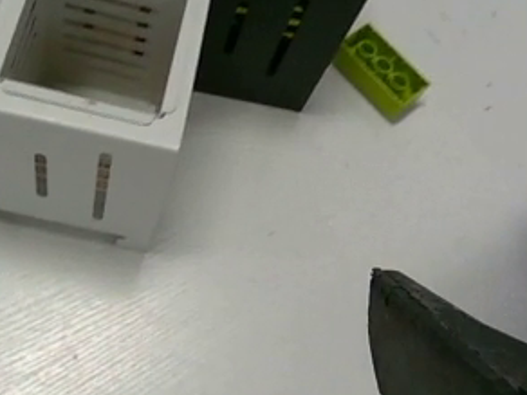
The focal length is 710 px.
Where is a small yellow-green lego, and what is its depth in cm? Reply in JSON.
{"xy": [370, 62], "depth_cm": 50.1}
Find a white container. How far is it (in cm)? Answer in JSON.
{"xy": [56, 121], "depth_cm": 31.2}
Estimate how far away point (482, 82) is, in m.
0.530
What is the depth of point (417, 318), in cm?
11.5
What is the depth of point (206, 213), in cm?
45.0
